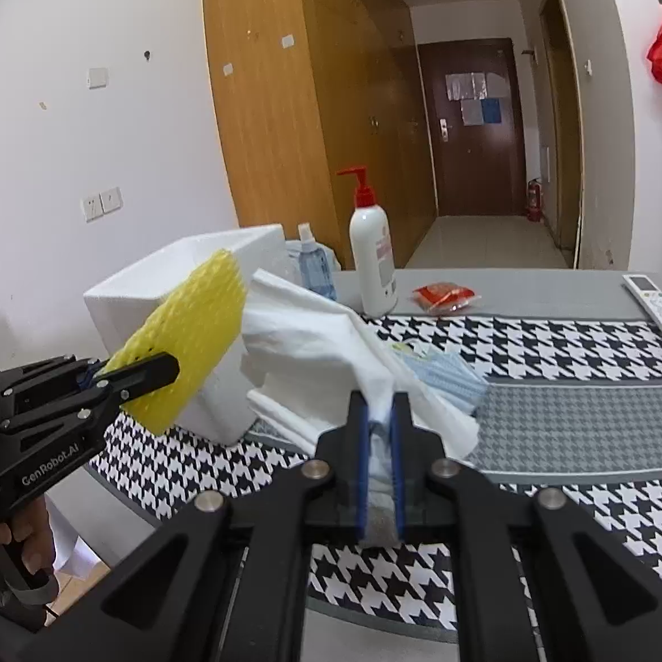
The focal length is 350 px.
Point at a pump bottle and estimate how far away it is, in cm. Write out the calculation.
Position in the image: (374, 261)
Edges: (357, 167), (384, 315)
Size in the image = √((384 − 357)² + (315 − 167)²) = 150 px
Physical size ≈ 19.5 cm
Depth = focal length × physical size / size in the image = 350 × 19.5 / 150 = 45.5 cm
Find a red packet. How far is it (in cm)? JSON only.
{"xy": [446, 297], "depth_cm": 43.7}
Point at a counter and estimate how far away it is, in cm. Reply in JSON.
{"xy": [575, 412], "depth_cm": 26.1}
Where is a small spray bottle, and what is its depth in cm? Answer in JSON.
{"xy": [316, 265], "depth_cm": 49.7}
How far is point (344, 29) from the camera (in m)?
1.424
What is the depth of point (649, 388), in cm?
25.9
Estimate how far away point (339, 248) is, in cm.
159.9
